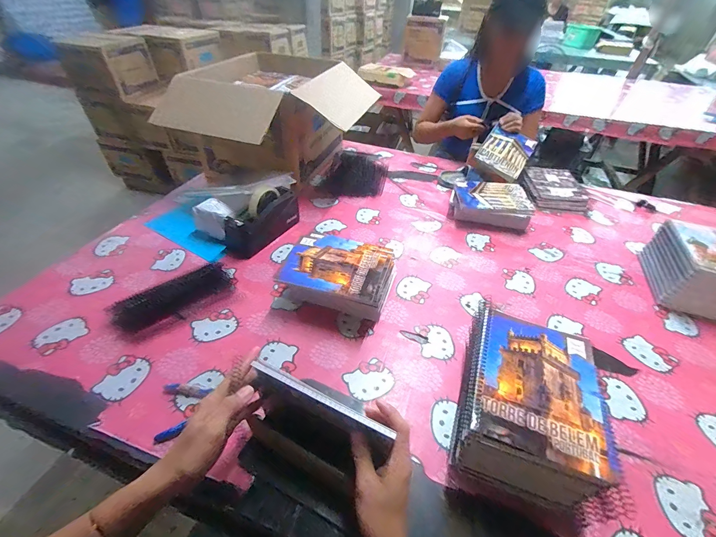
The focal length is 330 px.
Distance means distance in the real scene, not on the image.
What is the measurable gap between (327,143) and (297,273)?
69.7 cm

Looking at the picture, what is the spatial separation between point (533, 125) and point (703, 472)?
1237mm

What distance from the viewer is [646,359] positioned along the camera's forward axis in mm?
630

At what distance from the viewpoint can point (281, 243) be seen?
850 millimetres

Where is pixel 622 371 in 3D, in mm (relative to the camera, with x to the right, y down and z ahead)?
(493, 193, 610)

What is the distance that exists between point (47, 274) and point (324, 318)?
2.132 feet

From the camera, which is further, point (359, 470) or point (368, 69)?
point (368, 69)

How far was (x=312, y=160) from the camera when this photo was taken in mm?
1060

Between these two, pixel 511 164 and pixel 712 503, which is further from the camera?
pixel 511 164

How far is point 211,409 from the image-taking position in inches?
14.46

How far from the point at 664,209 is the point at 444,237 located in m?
0.783

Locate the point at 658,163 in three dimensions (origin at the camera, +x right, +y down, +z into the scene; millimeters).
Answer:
(1837, -644, 2001)

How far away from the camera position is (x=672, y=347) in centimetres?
65.0

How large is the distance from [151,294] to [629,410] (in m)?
0.906

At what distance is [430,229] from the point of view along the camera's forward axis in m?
0.925

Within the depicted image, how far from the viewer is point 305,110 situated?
922 mm

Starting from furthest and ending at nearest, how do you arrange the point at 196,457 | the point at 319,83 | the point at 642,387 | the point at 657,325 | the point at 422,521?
the point at 319,83
the point at 657,325
the point at 642,387
the point at 422,521
the point at 196,457

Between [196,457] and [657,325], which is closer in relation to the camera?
[196,457]

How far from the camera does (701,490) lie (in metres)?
0.469

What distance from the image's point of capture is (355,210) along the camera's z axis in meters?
0.985

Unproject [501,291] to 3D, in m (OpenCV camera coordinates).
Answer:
(0.332, 0.053, 0.753)

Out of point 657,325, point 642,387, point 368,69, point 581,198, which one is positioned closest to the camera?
point 642,387

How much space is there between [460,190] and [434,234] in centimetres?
17.3
